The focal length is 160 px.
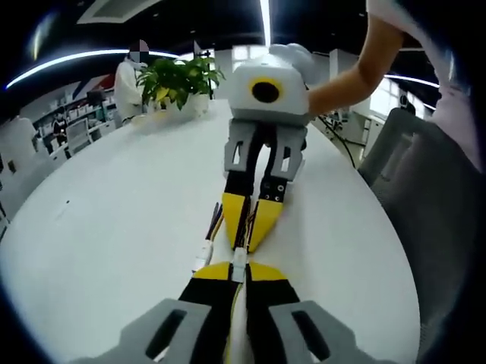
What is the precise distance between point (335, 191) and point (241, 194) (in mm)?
163

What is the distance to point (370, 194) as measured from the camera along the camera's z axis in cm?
20.7

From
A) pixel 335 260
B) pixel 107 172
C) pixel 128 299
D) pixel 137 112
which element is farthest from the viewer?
pixel 137 112

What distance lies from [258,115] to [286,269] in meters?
0.147

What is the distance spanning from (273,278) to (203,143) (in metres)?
0.362

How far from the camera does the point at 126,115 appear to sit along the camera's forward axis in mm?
1014

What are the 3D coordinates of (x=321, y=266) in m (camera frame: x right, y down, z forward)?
(0.075, 0.074, 0.124)

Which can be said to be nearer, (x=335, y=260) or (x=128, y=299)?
(x=128, y=299)

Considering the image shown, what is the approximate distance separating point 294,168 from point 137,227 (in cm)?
19.0

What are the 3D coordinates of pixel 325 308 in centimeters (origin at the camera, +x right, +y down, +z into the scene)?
(6.8, 9.9, 8.9)

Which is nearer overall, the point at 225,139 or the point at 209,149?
the point at 209,149

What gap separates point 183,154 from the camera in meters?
0.334

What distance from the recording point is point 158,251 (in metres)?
0.138

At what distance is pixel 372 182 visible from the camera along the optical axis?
244 mm

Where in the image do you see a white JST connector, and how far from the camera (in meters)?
[239, 262], 0.122 meters

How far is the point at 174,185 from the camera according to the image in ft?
0.774

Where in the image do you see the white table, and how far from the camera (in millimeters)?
(114, 197), 209 millimeters

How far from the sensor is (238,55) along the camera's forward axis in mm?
3988

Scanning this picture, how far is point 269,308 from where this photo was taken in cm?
5.2
